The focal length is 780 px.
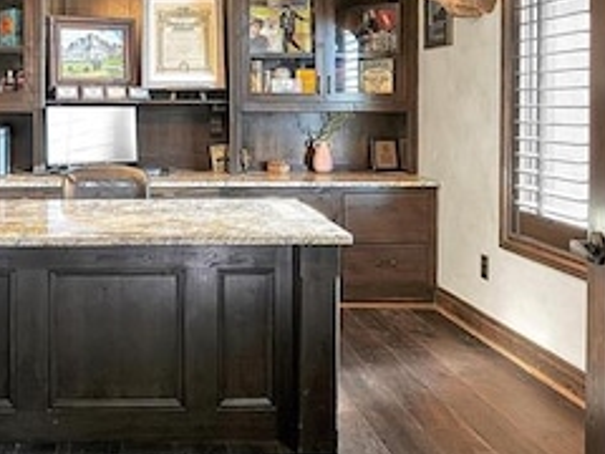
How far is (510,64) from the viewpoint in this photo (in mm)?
4130

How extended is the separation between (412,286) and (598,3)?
357cm

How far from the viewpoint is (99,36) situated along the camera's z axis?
4.98 m

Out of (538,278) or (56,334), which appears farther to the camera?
(538,278)

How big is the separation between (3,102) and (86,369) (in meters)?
2.51

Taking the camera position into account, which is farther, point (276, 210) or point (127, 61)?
point (127, 61)

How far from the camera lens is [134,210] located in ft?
9.84

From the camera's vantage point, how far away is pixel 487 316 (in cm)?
455

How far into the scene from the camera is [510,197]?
4260 millimetres

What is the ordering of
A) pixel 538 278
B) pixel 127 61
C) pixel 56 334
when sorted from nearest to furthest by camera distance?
pixel 56 334 → pixel 538 278 → pixel 127 61

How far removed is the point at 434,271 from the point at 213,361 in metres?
2.54

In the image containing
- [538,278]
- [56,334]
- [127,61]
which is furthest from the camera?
[127,61]

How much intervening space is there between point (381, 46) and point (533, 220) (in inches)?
67.1

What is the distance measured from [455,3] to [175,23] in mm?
1832

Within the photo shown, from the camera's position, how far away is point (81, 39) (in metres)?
4.94

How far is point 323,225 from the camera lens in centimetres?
292

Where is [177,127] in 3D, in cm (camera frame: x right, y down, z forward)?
(-88, -70, 541)

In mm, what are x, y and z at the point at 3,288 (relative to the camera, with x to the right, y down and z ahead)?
(-1080, 228, 2737)

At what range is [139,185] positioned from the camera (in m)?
3.50

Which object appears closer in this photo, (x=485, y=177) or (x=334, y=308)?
(x=334, y=308)

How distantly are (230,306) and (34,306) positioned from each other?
708 millimetres

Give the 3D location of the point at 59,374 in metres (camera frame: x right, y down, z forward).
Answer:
(-0.89, 0.54, 2.83)

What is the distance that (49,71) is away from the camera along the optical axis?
4.90m
